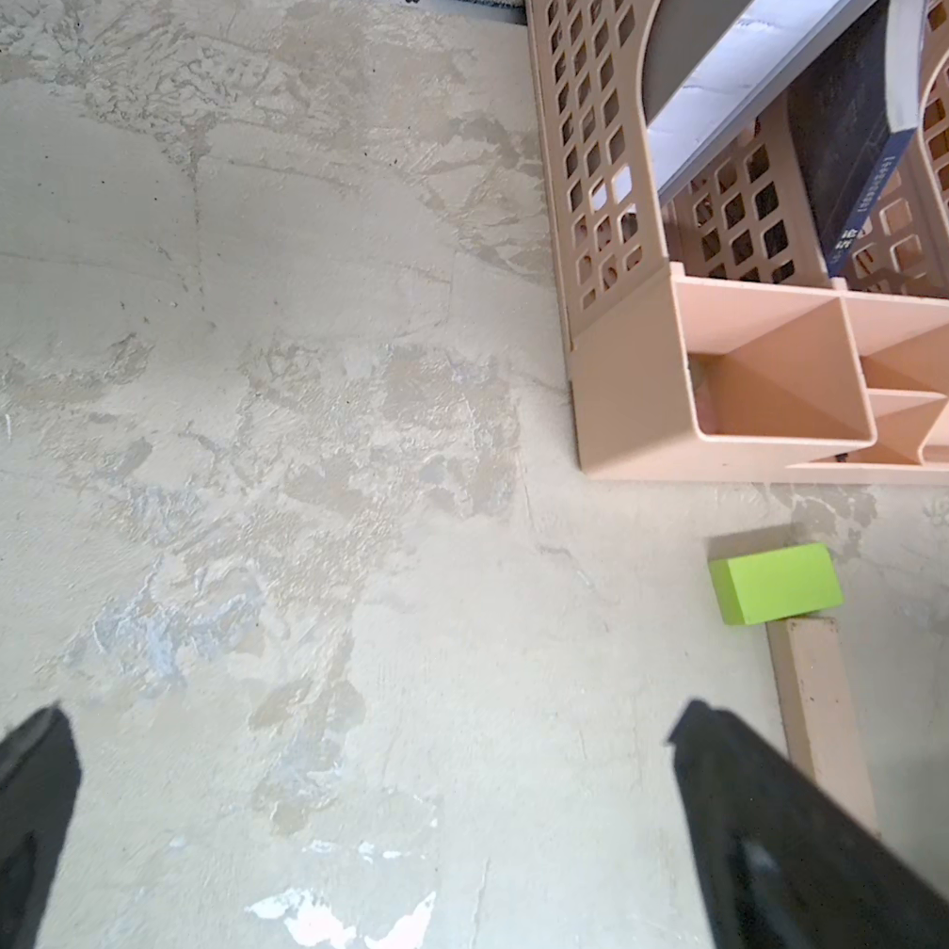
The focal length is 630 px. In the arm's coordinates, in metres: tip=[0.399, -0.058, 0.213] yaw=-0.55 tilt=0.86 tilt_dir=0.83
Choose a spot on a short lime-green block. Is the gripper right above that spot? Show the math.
Short lime-green block: pixel (769, 585)
Where the gripper would land: (300, 684)
Offset right in the picture: about 0.227 m
Offset up in the picture: about 0.038 m
Picture right, in the arm's axes = (cos(yaw), sin(yaw)) = (cos(-0.55), sin(-0.55)) = (0.853, -0.523)
Picture up, in the arm's axes = (-sin(yaw), cos(yaw)) = (0.523, 0.853)
Move = offset right * picture right + offset up * picture up = 0.227 * (0.853, -0.523) + 0.038 * (0.523, 0.853) = (0.214, -0.086) m
Target = tip + move = (0.399, -0.058) + (0.214, -0.086) = (0.613, -0.144) m
Length of the move = sqrt(0.214^2 + (-0.086)^2) = 0.231 m
Lined up (within 0.02 m)? 0.231 >= 0.02, so no
